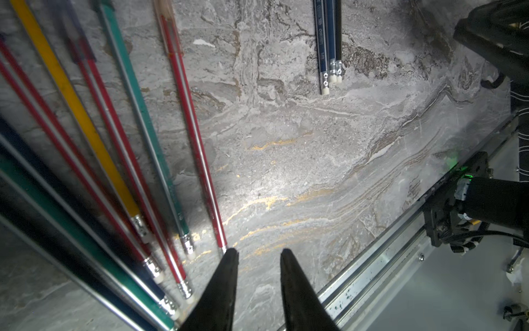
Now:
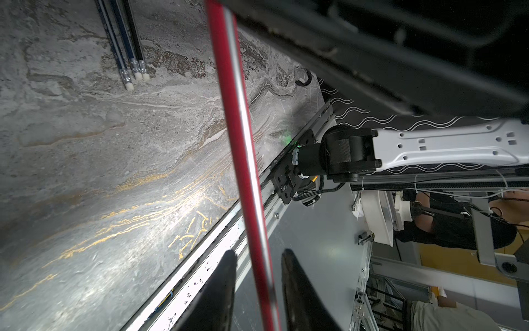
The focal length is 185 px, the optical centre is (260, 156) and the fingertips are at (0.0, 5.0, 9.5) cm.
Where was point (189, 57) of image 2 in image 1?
[377, 52]
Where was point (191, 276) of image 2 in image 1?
[333, 300]
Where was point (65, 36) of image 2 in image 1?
[285, 36]
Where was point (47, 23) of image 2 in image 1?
[276, 23]
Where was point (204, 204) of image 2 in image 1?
[357, 228]
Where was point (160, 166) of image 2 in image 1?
[330, 180]
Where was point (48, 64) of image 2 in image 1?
[270, 68]
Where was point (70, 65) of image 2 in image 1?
[284, 68]
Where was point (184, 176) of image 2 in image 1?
[346, 194]
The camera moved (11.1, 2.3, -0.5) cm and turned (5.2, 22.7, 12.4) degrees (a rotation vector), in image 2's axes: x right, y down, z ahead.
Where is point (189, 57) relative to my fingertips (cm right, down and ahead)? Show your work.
Match in image 1: (377, 52)
Lens distortion: small
With the camera's turn undone = (377, 52) rotated by (-5.2, -22.7, -12.4) degrees = (271, 72)
Parallax in x = 271 - 189 = 82 px
Pixels from centre = 271 - 260 = 11 px
Depth = (focal length × move right - pixels from centre × move ahead) / parallax = (185 × 11.1 - 11 × (-0.5)) / 82 = (2053.5 - (-5.5)) / 82 = 2059 / 82 = 25.1 cm
Right of the camera ≈ -9.5 cm
Down from the camera ≈ -12.6 cm
Offset = (right, down, depth) - fingertips = (-9.5, -12.6, 25.1) - (0.0, 5.0, 9.5) = (-9.5, -17.6, 15.6) cm
Between the fingers? no
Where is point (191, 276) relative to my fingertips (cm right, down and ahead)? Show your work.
Match in image 1: (333, 300)
Lens distortion: small
With the camera's turn undone = (333, 300) rotated by (-5.2, -22.7, -12.4) degrees = (288, 301)
Parallax in x = 288 - 191 = 97 px
Pixels from centre = 288 - 260 = 28 px
Depth = (focal length × move right - pixels from centre × move ahead) / parallax = (185 × 11.1 - 28 × (-0.5)) / 97 = (2053.5 - (-14)) / 97 = 2067.5 / 97 = 21.3 cm
Right of the camera ≈ -7.8 cm
Down from the camera ≈ 12.9 cm
Offset = (right, down, depth) - fingertips = (-7.8, 12.9, 21.3) - (0.0, 5.0, 9.5) = (-7.8, 7.9, 11.8) cm
Between the fingers? no
